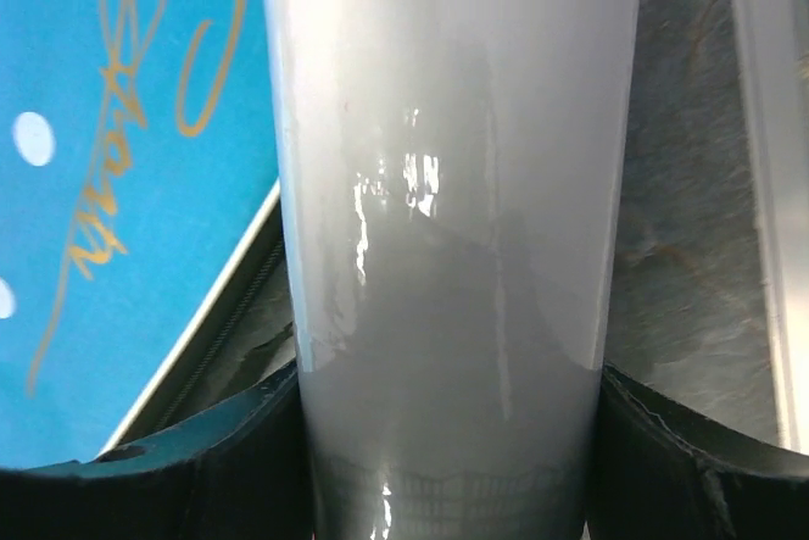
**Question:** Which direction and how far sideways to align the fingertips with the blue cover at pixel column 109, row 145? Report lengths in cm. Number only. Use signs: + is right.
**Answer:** -10.8

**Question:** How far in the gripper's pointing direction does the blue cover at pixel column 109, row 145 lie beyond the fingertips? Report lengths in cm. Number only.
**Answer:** 5.9

